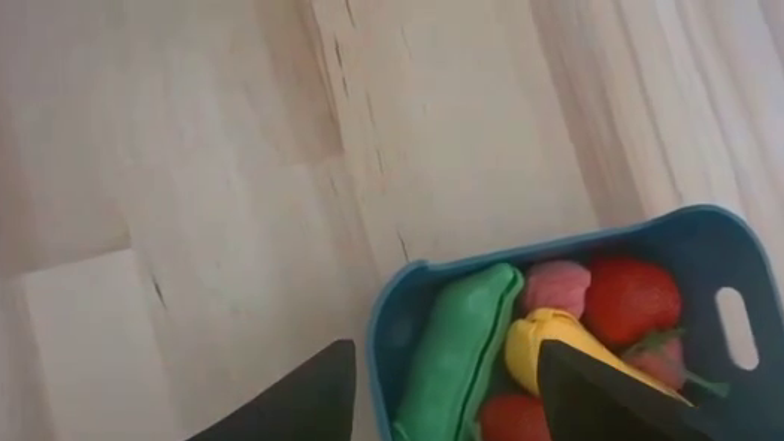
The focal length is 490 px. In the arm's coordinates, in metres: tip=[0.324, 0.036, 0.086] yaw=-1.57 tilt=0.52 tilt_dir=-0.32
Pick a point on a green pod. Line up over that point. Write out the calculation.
Green pod: at (448, 380)
Going straight down, the gripper lands at: (394, 347)
Error right in the picture ≈ 0.016 m
Error up in the picture ≈ -0.011 m
Picture right, in the arm's axes = (cos(yaw), sin(yaw)) = (cos(-1.57), sin(-1.57)) = (0.001, -1.000)
Picture up, in the arm's axes = (-sin(yaw), cos(yaw)) = (1.000, 0.001)
Move = error right · picture right + error up · picture up = 0.016 · (0.001, -1.000) + (-0.011) · (1.000, 0.001) = (-0.011, -0.016) m
Goal = tip + move = (0.324, 0.036) + (-0.011, -0.016) = (0.313, 0.020) m
Distance to move = √((-0.011)² + (-0.016)²) = 0.019 m
Lined up before moving (within 0.02 m)? 0.019 < 0.02, so yes
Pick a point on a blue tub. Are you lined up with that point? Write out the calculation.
Blue tub: at (705, 307)
Going straight down, the gripper lands at: (394, 347)
Error right in the picture ≈ 0.124 m
Error up in the picture ≈ 0.017 m
Picture right, in the arm's axes = (cos(yaw), sin(yaw)) = (cos(-1.57), sin(-1.57)) = (0.001, -1.000)
Picture up, in the arm's axes = (-sin(yaw), cos(yaw)) = (1.000, 0.001)
Move = error right · picture right + error up · picture up = 0.124 · (0.001, -1.000) + 0.017 · (1.000, 0.001) = (0.017, -0.124) m
Goal = tip + move = (0.324, 0.036) + (0.017, -0.124) = (0.341, -0.088) m
Distance to move = √(0.017² + (-0.124)²) = 0.125 m
Lined up (within 0.02 m)? 0.125 ≥ 0.02, so no
